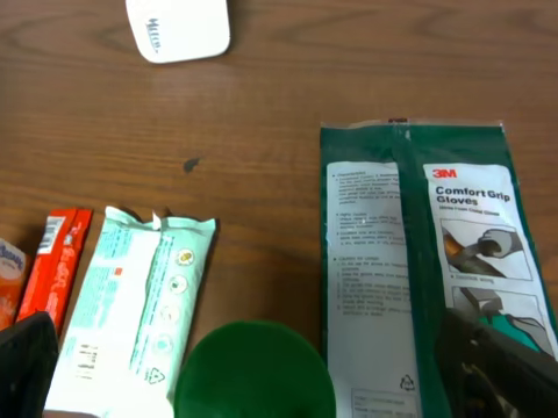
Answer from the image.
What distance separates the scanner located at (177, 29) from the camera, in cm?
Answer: 33.3 cm
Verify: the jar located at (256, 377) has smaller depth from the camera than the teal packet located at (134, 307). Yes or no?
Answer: yes
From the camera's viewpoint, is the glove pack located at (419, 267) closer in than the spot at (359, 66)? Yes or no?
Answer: yes
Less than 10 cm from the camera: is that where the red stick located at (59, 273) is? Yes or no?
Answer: no
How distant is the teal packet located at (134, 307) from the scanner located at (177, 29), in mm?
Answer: 249 mm
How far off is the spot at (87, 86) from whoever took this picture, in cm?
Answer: 34.8 cm
